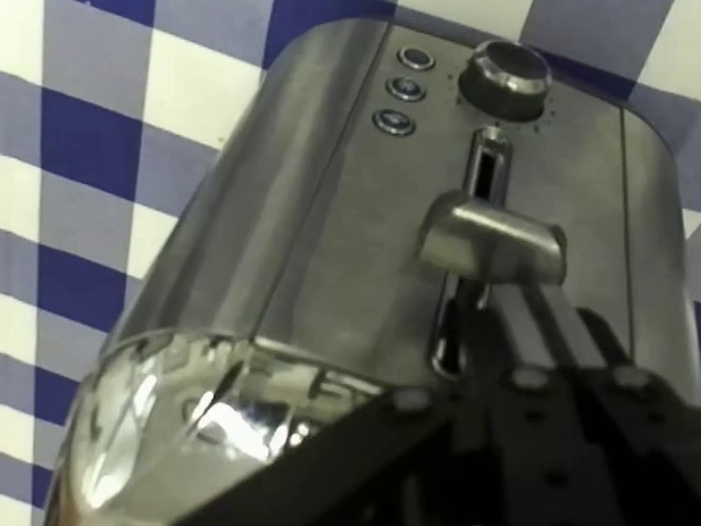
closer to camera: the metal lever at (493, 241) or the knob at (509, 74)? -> metal lever
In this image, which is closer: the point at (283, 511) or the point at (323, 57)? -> point at (283, 511)
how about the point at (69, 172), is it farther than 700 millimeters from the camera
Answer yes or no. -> No.
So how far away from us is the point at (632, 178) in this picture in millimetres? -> 248
